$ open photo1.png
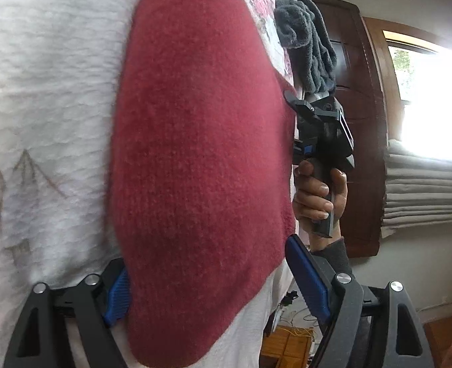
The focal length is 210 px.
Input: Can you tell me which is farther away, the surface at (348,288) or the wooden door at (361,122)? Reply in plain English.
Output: The wooden door at (361,122) lies farther out.
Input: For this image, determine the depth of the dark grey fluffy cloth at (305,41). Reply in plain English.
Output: That's 439 mm.
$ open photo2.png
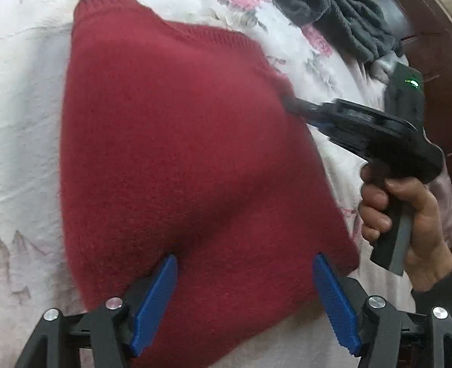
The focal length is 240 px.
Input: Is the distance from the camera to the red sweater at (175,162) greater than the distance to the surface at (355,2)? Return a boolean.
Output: false
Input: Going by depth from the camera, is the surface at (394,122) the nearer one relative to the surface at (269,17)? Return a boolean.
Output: true
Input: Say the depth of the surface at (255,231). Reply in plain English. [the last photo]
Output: Roughly 165 mm from the viewpoint.
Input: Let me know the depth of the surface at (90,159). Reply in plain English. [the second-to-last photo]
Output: Somewhere near 67 mm.
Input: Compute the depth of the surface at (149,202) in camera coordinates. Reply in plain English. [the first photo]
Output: The camera is 79 mm from the surface at (149,202).
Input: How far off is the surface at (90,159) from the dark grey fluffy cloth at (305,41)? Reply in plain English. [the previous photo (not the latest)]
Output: Around 601 mm, point to point.
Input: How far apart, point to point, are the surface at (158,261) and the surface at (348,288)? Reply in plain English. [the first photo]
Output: Roughly 83 mm in a straight line.
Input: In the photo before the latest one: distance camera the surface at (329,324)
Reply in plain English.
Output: It's roughly 56 mm from the lens.
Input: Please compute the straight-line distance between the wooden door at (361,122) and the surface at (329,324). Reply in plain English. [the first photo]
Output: Around 1226 mm.
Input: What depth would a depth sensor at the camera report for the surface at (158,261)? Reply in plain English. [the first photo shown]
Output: 81 mm, roughly.
